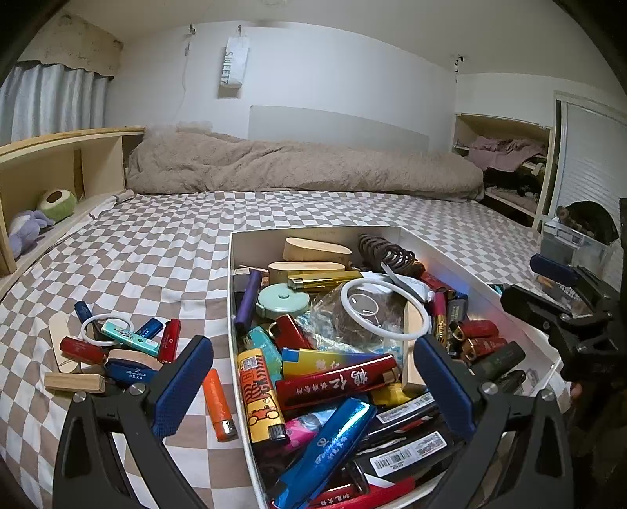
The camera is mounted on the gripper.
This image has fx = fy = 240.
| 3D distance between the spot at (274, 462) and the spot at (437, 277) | 288 mm. |
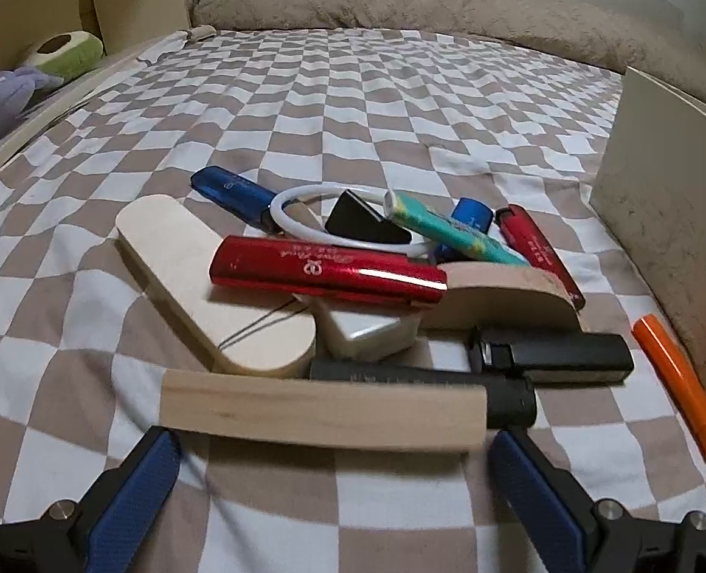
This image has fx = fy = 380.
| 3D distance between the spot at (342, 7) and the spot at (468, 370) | 867 mm. |
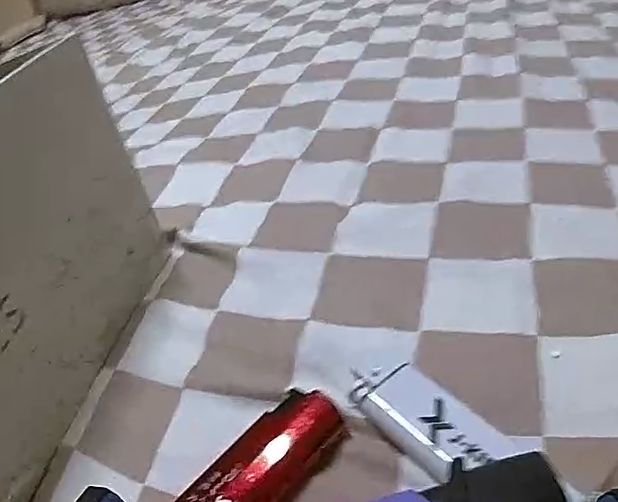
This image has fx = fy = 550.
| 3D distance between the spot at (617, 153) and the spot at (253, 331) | 194 mm. |
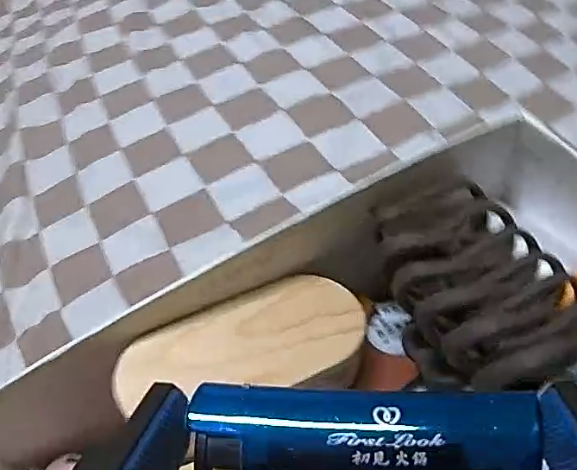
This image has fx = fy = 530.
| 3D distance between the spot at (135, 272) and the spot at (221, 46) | 233 mm. |
